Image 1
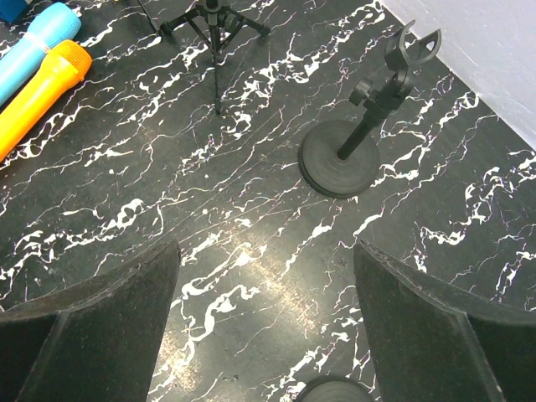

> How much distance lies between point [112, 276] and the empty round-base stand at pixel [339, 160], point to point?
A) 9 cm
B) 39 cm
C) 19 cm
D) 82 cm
B
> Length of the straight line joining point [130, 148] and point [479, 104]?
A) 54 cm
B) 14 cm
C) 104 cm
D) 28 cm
A
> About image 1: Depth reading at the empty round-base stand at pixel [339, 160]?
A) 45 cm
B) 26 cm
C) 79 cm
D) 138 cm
A
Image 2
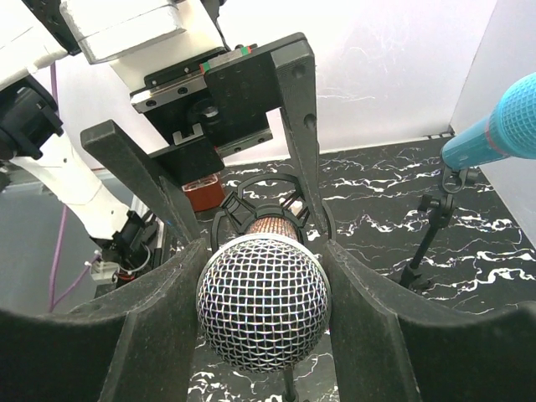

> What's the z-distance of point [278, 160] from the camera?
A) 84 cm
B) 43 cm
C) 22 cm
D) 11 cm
A
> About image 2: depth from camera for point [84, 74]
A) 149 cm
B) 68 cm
B
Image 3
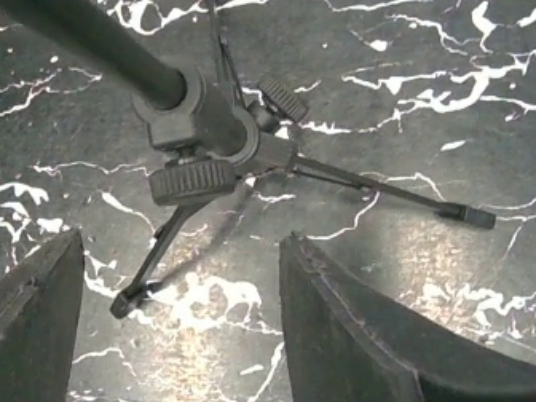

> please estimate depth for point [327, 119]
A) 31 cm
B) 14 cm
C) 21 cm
A
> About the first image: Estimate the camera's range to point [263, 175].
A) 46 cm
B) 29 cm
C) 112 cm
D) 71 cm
A
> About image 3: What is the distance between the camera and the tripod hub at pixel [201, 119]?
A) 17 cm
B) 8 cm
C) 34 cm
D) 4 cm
A
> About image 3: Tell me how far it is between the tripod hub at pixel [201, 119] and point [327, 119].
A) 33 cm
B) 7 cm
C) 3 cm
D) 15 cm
D
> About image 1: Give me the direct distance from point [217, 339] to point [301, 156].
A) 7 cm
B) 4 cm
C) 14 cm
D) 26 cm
D
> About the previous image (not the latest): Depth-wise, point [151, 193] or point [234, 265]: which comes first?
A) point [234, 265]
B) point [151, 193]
A
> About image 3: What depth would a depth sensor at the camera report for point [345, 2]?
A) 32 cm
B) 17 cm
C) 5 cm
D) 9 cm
A
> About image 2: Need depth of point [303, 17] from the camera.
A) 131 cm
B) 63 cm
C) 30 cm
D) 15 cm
B
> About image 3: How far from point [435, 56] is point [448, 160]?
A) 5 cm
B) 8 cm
A
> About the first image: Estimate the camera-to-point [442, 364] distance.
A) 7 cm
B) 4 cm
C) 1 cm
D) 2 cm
A
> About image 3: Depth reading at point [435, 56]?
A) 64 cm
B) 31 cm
B
